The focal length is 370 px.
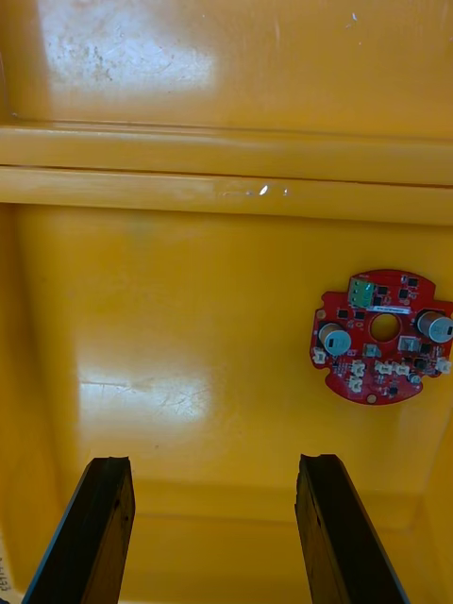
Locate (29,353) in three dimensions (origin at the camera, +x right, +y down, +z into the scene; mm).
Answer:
(-131, 42, 257)

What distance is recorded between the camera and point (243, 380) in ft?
0.864

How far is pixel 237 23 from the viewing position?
0.612ft

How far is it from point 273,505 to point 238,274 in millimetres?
207

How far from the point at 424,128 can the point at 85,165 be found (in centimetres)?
17.8

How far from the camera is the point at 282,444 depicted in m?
0.283

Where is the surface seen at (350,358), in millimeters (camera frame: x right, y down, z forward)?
(86, 42, 238)

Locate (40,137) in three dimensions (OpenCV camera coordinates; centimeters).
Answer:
(-7.2, -6.3, 15.0)

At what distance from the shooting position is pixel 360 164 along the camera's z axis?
149 mm

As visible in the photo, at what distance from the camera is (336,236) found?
22.3cm

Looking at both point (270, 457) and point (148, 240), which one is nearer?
point (148, 240)

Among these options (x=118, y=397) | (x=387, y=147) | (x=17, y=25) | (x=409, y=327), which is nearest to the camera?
(x=387, y=147)

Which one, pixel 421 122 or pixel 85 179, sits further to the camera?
pixel 421 122

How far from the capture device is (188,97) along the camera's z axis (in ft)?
0.657

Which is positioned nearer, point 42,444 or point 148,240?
point 148,240

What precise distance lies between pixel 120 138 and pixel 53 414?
0.224 m

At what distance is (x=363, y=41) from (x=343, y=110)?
3.3 cm

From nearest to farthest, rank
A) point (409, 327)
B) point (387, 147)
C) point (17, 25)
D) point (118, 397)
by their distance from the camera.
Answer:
1. point (387, 147)
2. point (17, 25)
3. point (409, 327)
4. point (118, 397)

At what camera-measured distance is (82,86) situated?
0.201m

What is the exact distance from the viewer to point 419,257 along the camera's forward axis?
0.738 feet

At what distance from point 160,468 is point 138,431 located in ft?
0.132

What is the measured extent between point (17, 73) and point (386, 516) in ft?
1.354

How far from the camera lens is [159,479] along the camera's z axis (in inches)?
11.94
